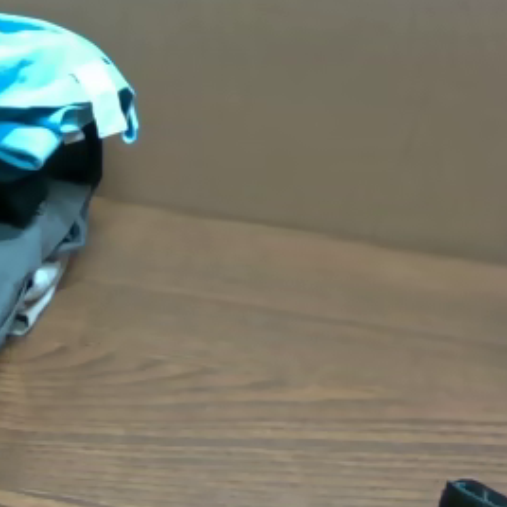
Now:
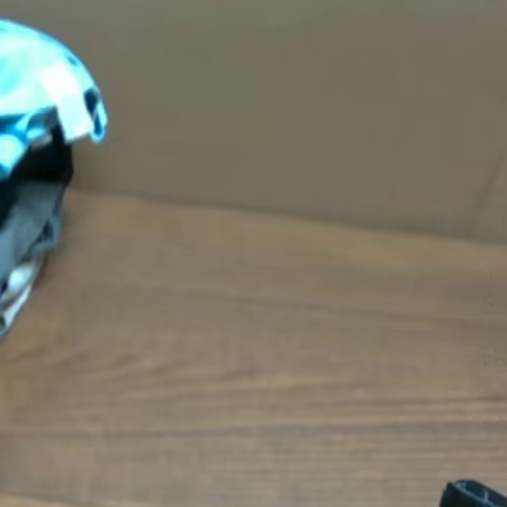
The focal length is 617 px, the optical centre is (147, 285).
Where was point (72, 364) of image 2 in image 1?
[95, 366]
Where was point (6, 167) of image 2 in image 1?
[39, 159]
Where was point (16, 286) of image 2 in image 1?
[40, 285]
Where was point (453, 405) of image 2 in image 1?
[489, 428]
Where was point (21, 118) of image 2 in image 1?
[56, 111]
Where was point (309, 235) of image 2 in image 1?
[337, 252]
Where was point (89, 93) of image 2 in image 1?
[124, 92]
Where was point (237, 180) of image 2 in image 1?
[265, 194]
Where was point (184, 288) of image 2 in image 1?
[210, 297]
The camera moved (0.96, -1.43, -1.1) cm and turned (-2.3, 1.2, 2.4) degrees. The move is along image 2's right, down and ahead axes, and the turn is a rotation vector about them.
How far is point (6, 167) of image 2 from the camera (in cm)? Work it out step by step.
In image 1: (39, 159)
Lens distortion: small
Corrected for the turn = (39, 159) rotated by (2.3, -1.2, -2.4) degrees = (19, 137)
Shift in y = 137 - 167 = -30 px
Pixels from centre = 137 - 285 = -148 px
Depth = (focal length · move down - pixels from centre · move ahead) / shift = (617 · (-1.43) - (-148) · (-1.1)) / (-30) = (-882.31 - 162.8) / (-30) = -1045.11 / (-30) = 34.8 cm
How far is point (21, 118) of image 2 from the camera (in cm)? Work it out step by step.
In image 1: (56, 111)
Lens distortion: small
Corrected for the turn = (56, 111) rotated by (2.3, -1.2, -2.4) degrees = (34, 88)
Shift in y = 88 - 118 = -30 px
Pixels from centre = 88 - 285 = -197 px
Depth = (focal length · move down - pixels from centre · move ahead) / shift = (617 · (-1.43) - (-197) · (-1.1)) / (-30) = (-882.31 - 216.7) / (-30) = -1099.01 / (-30) = 36.6 cm
